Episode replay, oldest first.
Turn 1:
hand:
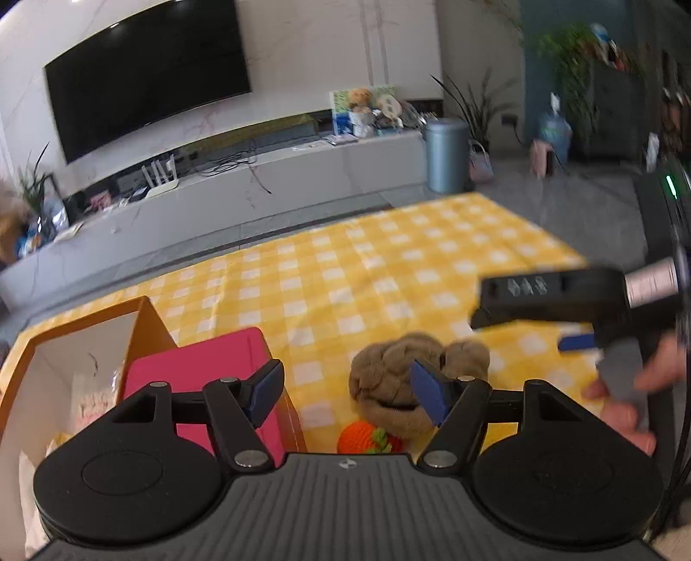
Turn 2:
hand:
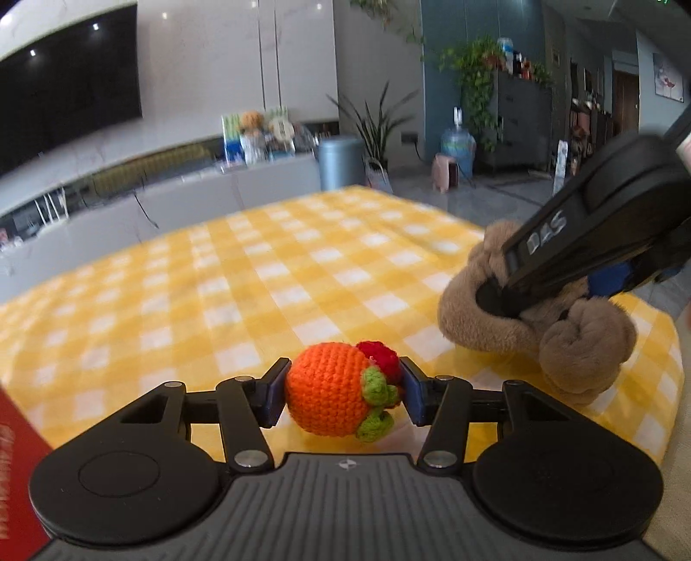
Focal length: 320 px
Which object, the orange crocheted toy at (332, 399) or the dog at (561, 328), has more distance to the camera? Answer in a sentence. Comparing the orange crocheted toy at (332, 399) with the dog at (561, 328), the object at greater depth is the dog.
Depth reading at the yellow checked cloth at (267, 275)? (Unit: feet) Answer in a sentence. The range from the camera to the yellow checked cloth at (267, 275) is 1.0 ft.
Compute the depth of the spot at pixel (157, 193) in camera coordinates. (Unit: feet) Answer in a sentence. The z-distance from the camera to the spot at pixel (157, 193) is 4.1 ft.
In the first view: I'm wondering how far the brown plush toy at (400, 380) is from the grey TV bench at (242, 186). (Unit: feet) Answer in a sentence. The distance from the grey TV bench at (242, 186) to the brown plush toy at (400, 380) is 4.8 ft.
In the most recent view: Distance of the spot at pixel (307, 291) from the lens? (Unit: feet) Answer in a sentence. As far as I can tell, the spot at pixel (307, 291) is 0.9 ft from the camera.
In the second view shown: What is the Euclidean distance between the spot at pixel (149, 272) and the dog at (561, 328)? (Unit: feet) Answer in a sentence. A string stretched from the spot at pixel (149, 272) to the dog at (561, 328) would measure 1.3 ft.
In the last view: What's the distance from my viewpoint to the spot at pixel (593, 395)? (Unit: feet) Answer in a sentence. The camera is separated from the spot at pixel (593, 395) by 0.5 ft.
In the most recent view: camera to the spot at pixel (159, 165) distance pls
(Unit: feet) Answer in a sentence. The range from the camera to the spot at pixel (159, 165) is 4.6 ft.
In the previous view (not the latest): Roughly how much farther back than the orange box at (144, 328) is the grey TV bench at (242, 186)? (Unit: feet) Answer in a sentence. Along the depth axis, the grey TV bench at (242, 186) lies beyond the orange box at (144, 328) by 4.0 ft.
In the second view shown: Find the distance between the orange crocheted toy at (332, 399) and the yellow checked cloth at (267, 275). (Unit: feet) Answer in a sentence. distance from the orange crocheted toy at (332, 399) to the yellow checked cloth at (267, 275) is roughly 0.7 ft
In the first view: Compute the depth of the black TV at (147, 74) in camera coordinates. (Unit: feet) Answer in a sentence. In camera coordinates, the black TV at (147, 74) has a depth of 3.6 ft.
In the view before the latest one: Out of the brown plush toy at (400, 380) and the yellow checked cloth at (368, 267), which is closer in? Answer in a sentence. Of the brown plush toy at (400, 380) and the yellow checked cloth at (368, 267), the shallower in depth is the brown plush toy.
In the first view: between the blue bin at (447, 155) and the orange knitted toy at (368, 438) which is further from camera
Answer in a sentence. Depth comparison of the blue bin at (447, 155) and the orange knitted toy at (368, 438): the farther is the blue bin.
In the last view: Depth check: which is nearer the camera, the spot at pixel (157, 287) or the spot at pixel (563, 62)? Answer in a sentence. Of the spot at pixel (157, 287) and the spot at pixel (563, 62), nearest the camera position is the spot at pixel (157, 287).
